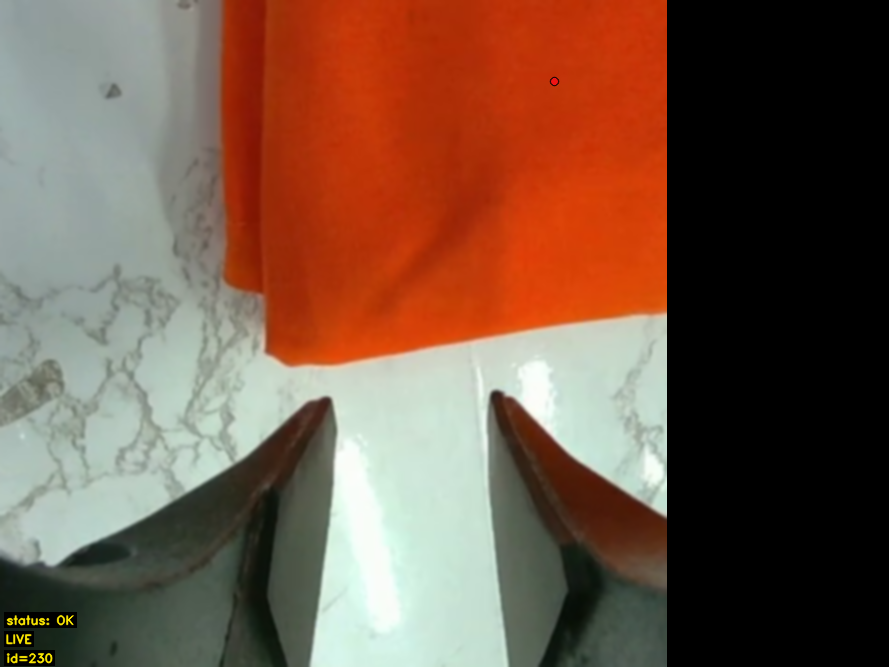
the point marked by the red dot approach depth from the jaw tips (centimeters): 5.4
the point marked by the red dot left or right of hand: right
